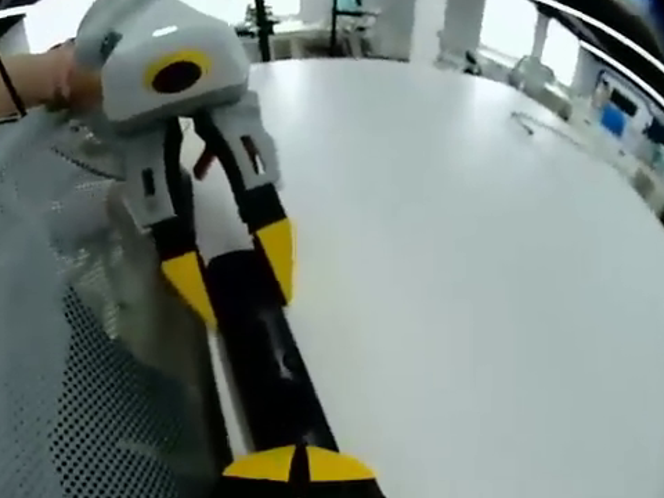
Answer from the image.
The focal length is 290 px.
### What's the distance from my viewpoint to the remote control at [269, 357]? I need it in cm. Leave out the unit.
14.0

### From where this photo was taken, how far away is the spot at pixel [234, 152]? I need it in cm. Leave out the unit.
15.1

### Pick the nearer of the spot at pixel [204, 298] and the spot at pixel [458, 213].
spot at pixel [204, 298]

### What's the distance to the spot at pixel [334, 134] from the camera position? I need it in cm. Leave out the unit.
34.1

